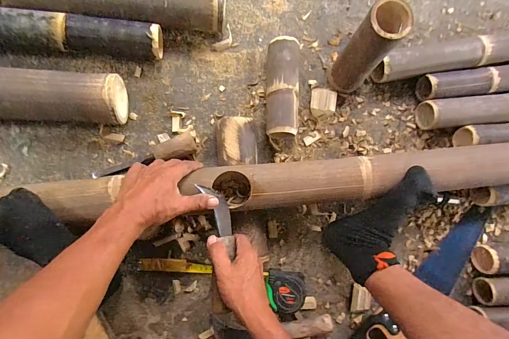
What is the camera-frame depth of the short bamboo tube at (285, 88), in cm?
62.2
